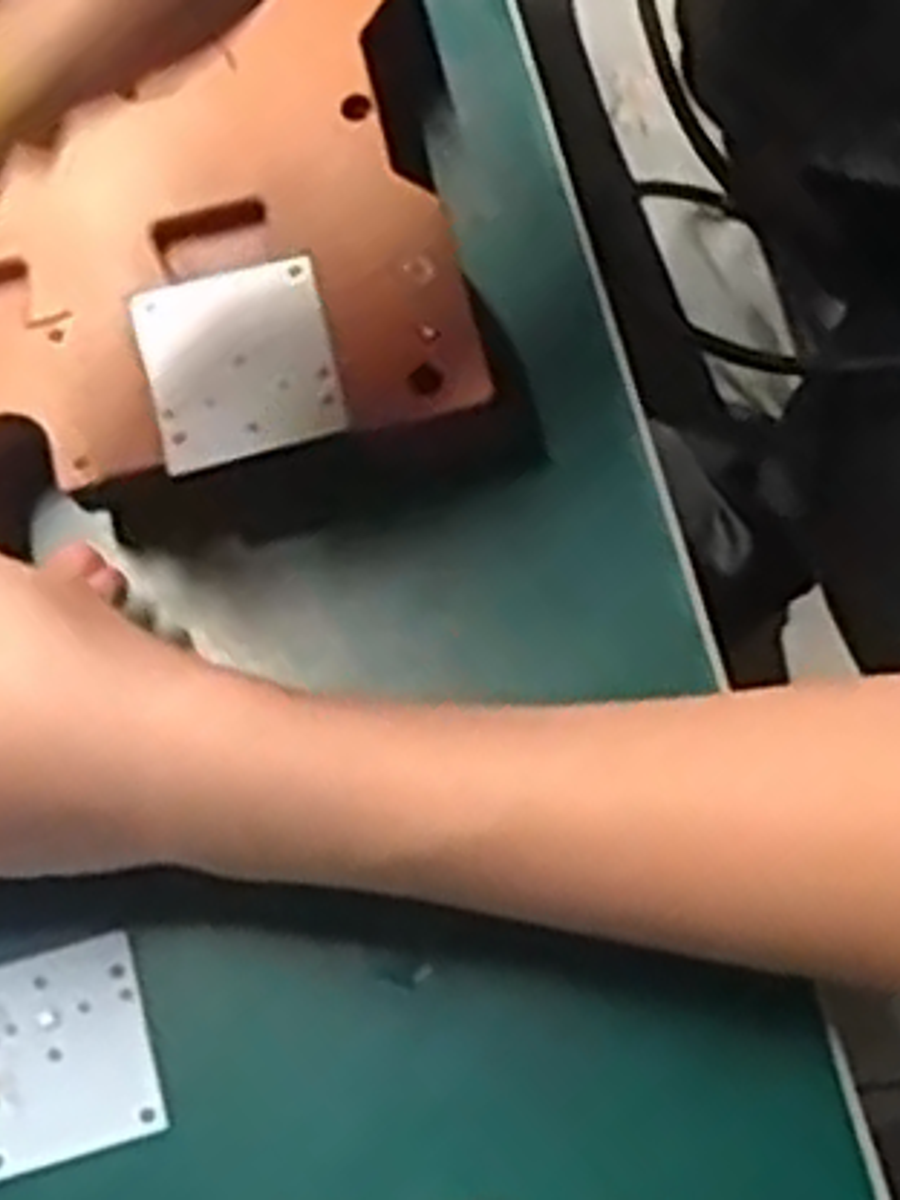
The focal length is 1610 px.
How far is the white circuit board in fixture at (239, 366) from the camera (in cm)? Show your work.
Opposite edges: (148, 386), (333, 343)
Physical span ≈ 4.5 cm
Apparent span = √((333 - 148)² + (386 - 343)²) = 190 px
Distance from the camera = focal length × physical span / apparent span = 1610 × 4.5 / 190 = 38.1 cm
